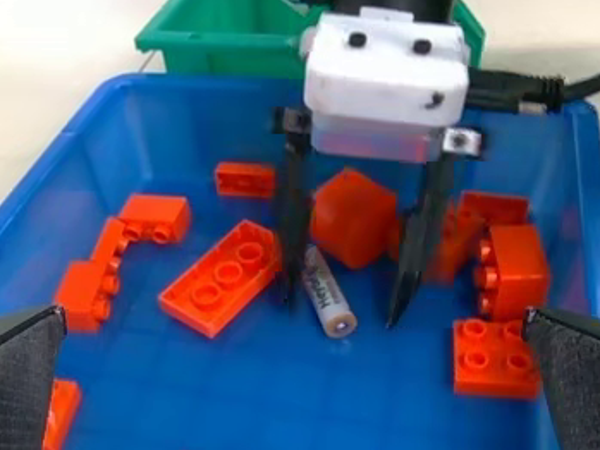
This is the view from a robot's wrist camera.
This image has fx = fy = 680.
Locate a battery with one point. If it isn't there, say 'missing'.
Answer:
327,294
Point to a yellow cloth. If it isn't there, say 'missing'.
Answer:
missing
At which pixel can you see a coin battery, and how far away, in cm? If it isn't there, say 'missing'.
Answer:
missing
